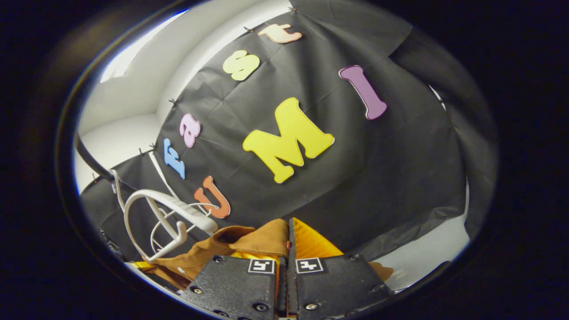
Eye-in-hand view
straight-line distance the surface at (375, 183) to the surface at (259, 115): 0.674m.
camera depth of the surface at (394, 137): 0.506m.
distance camera to the surface at (312, 182): 0.645m.
Euclidean the surface at (312, 182)–the surface at (390, 230): 0.707m.
the surface at (279, 150) distance from viewpoint: 0.641m.
